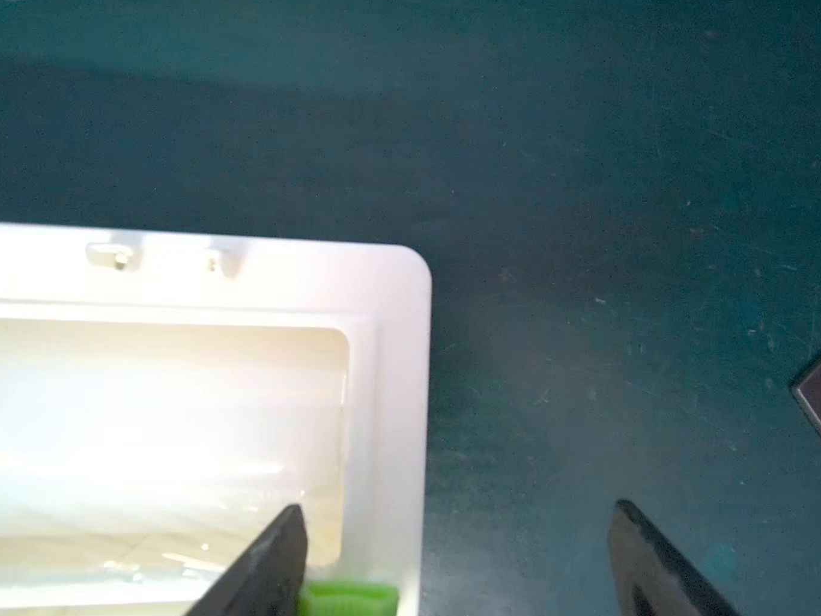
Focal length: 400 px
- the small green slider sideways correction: 21mm left
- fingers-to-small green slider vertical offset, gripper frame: 3mm down
